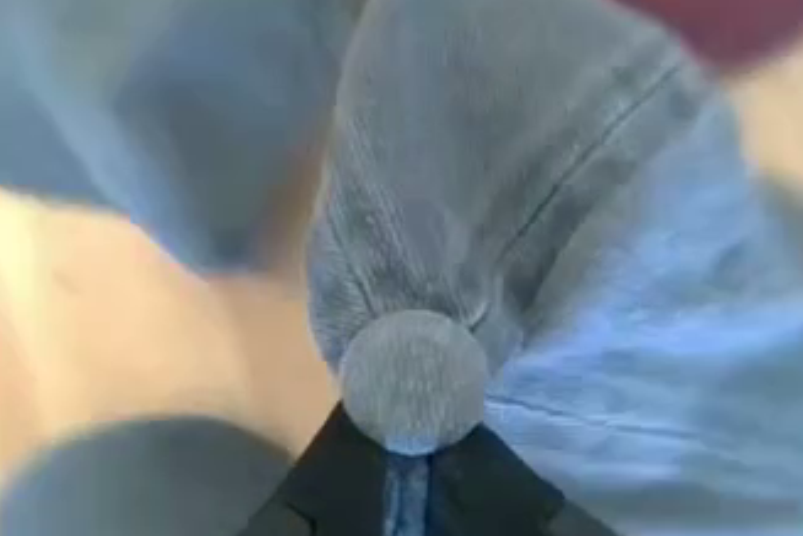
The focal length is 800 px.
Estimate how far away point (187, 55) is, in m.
0.307
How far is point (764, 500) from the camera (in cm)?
23.0
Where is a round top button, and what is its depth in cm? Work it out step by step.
Position in the image: (413, 379)
Opposite edges: (340, 382), (484, 382)
Size in the image = 484 − 340 = 144 px
True size ≈ 1.7 cm
Depth = focal length × true size ÷ size in the image = 800 × 1.7 ÷ 144 = 9.4 cm
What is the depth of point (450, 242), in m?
0.125
